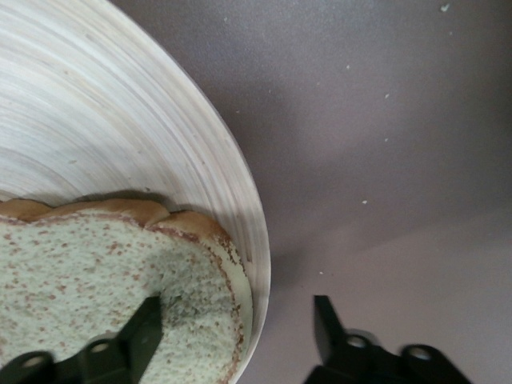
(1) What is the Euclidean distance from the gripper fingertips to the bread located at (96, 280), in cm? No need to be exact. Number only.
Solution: 7
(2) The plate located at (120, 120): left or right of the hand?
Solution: left
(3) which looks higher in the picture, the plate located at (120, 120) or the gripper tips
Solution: the plate located at (120, 120)
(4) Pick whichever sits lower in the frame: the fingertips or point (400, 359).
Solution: point (400, 359)
